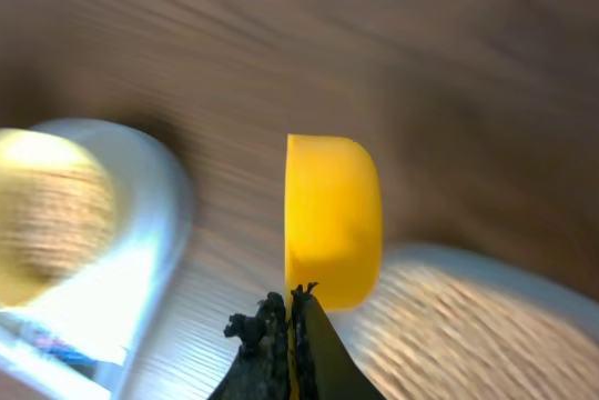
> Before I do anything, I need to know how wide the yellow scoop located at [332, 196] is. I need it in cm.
3.2 cm
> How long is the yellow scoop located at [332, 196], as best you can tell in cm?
5.9 cm
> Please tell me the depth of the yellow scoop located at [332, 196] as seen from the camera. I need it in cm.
11.7 cm
